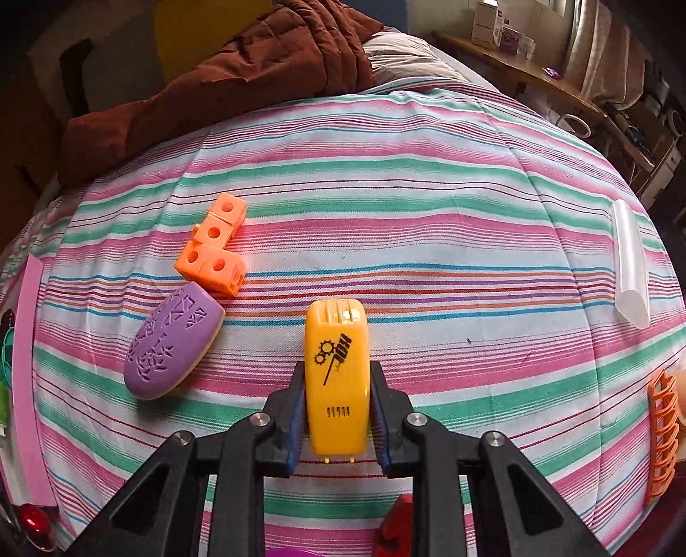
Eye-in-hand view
How much distance separates the camera from the spot at pixel (241, 365), in mm? A rough figure will do. 129 mm
How far back is the spot at pixel (187, 160) relative to the spot at pixel (402, 449), as seen by the camera, in mm? A rough figure will do. 140 mm
How much is the distance from the spot at pixel (241, 365) to the spot at pixel (473, 406), in mm? A rough figure will do. 122 mm
Let me know the depth of the spot at pixel (248, 88). In mm, please. A rough figure will do. 214 mm
what's the real distance the spot at pixel (248, 88) to the spot at pixel (497, 318)
In mm, please. A rough figure will do. 323 mm
At what distance from the camera does the spot at pixel (473, 406) appear, in mm? A rough figure will do. 113 mm
